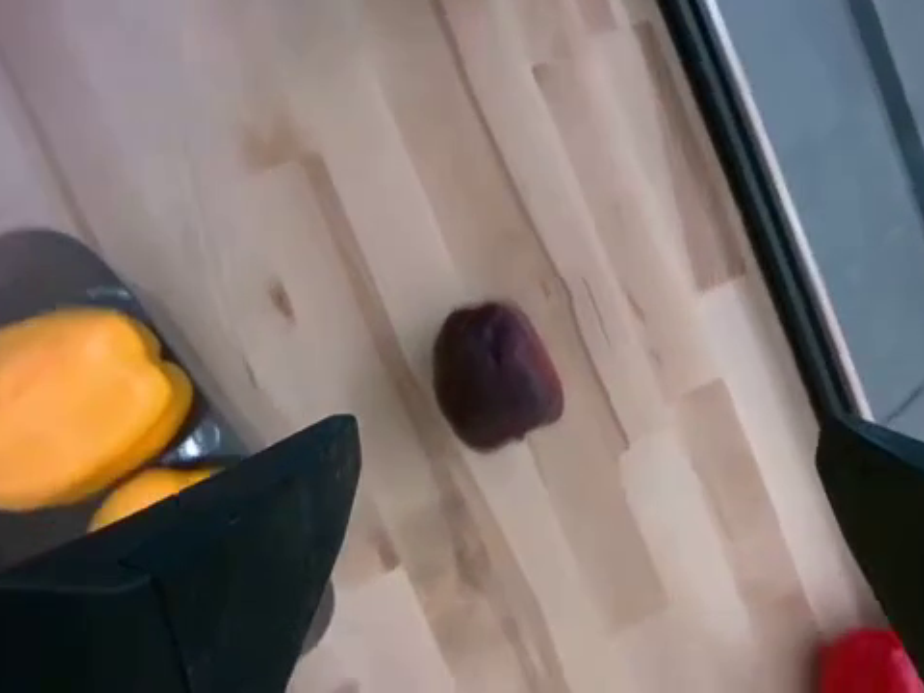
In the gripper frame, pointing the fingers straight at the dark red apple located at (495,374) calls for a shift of 3.5 centimeters to the left and 6.3 centimeters down.
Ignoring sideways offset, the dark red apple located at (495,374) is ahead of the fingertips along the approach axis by 18.0 centimeters.
